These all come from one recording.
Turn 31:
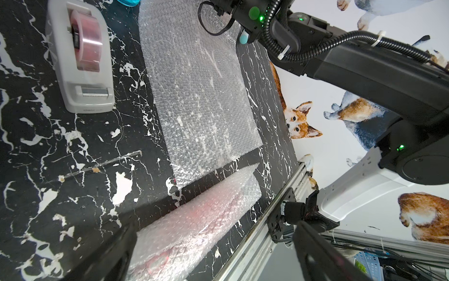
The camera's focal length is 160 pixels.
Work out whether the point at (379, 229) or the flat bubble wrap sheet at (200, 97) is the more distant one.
The point at (379, 229).
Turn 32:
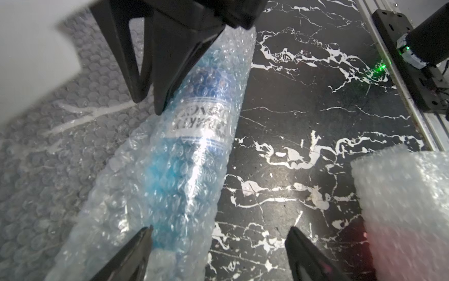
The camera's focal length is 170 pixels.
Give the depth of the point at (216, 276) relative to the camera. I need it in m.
0.137 metres.
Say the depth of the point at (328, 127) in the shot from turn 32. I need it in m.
0.214 metres.
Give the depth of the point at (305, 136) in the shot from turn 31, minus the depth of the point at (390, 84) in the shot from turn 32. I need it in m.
0.474 metres.
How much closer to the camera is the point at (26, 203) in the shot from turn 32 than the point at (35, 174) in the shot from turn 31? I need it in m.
0.037 metres.
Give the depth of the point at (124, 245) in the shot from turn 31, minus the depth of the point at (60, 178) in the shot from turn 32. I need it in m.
-0.058 metres.
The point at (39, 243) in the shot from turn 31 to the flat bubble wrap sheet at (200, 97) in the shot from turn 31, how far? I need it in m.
0.310 metres.
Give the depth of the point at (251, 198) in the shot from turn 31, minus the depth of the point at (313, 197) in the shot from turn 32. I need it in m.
0.155 metres.
